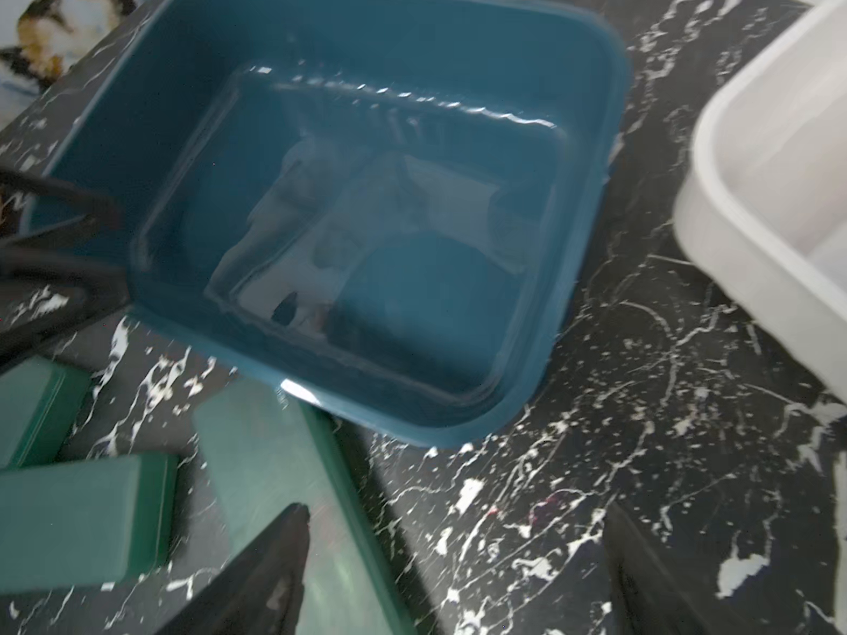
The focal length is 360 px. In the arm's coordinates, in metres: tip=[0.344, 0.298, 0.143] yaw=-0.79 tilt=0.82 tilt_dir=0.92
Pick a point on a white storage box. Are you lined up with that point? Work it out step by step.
White storage box: at (831, 207)
Where the gripper would land if lowered vertically: (488, 484)
Offset right in the picture ~ 0.195 m
Offset up in the picture ~ 0.136 m
Picture right, in the arm's axes = (cos(yaw), sin(yaw)) = (cos(-0.79), sin(-0.79)) = (0.704, -0.710)
Picture up, in the arm's axes = (-sin(yaw), cos(yaw)) = (0.710, 0.704)
Move = offset right * picture right + offset up * picture up = 0.195 * (0.704, -0.710) + 0.136 * (0.710, 0.704) = (0.234, -0.043) m
Goal = tip + move = (0.344, 0.298) + (0.234, -0.043) = (0.578, 0.255) m
Distance to move = sqrt(0.234**2 + (-0.043)**2) = 0.238 m
Lined up (within 0.02 m)? 0.238 >= 0.02, so no
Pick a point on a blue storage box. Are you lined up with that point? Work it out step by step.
Blue storage box: at (346, 154)
Where the gripper would land if lowered vertically: (488, 484)
Offset right in the picture ~ -0.110 m
Offset up in the picture ~ 0.233 m
Picture right, in the arm's axes = (cos(yaw), sin(yaw)) = (cos(-0.79), sin(-0.79)) = (0.704, -0.710)
Picture up, in the arm's axes = (-sin(yaw), cos(yaw)) = (0.710, 0.704)
Move = offset right * picture right + offset up * picture up = -0.110 * (0.704, -0.710) + 0.233 * (0.710, 0.704) = (0.088, 0.242) m
Goal = tip + move = (0.344, 0.298) + (0.088, 0.242) = (0.432, 0.540) m
Distance to move = sqrt(0.088**2 + 0.242**2) = 0.258 m
Lined up (within 0.02 m)? 0.258 >= 0.02, so no
